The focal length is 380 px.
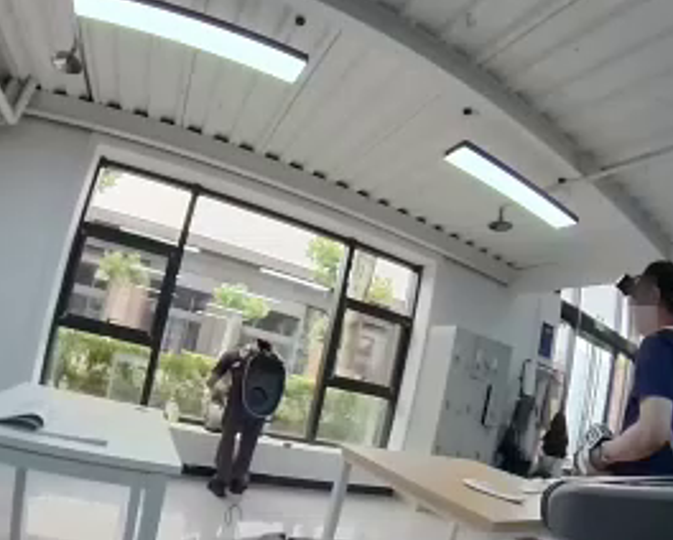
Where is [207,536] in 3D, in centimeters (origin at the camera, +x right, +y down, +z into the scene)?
(-74.9, 158.6, 185.7)

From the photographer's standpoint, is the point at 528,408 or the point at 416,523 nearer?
the point at 416,523

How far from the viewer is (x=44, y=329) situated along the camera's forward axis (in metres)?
2.572

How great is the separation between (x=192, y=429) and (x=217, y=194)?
224.6 centimetres

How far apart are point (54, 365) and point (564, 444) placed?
5.963 metres

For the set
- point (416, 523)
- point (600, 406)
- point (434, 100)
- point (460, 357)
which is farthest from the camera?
point (600, 406)

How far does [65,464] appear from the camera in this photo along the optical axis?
0.686 meters

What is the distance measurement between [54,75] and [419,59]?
2764mm

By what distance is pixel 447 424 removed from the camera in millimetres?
3600

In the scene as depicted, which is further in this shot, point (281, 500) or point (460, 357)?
point (460, 357)

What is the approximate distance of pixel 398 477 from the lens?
4.679ft

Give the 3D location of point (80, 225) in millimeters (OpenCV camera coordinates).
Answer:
(-2236, -482, 3011)

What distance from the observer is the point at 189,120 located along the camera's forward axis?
124.16 inches

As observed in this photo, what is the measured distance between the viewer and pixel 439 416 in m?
3.567

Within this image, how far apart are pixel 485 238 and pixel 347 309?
1726 mm

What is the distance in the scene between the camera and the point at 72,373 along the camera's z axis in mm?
2781

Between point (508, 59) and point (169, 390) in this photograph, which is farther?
point (169, 390)

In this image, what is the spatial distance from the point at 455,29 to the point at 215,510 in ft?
10.951

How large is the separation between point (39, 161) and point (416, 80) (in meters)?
3.011

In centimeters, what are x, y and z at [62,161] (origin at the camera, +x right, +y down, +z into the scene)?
(-230.0, -104.0, 285.6)

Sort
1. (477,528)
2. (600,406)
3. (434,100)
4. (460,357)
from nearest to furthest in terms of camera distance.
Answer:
(477,528) < (434,100) < (460,357) < (600,406)

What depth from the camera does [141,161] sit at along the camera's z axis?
326.0 cm

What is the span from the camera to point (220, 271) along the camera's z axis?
3588 millimetres
